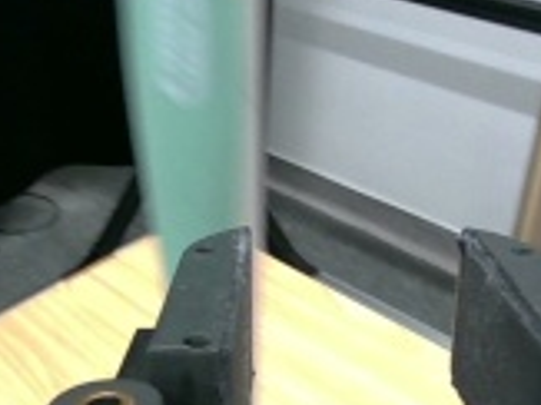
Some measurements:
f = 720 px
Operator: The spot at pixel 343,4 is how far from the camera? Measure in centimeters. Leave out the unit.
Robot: 170.3
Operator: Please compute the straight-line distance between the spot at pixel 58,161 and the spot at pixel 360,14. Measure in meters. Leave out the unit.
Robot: 0.815
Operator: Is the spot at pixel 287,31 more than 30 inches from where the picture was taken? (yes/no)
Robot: Yes
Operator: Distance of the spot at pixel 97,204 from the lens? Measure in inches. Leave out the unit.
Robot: 76.8
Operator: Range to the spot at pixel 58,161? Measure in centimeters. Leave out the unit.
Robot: 181.7
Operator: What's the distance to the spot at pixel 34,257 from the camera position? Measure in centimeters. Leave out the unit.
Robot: 174.3
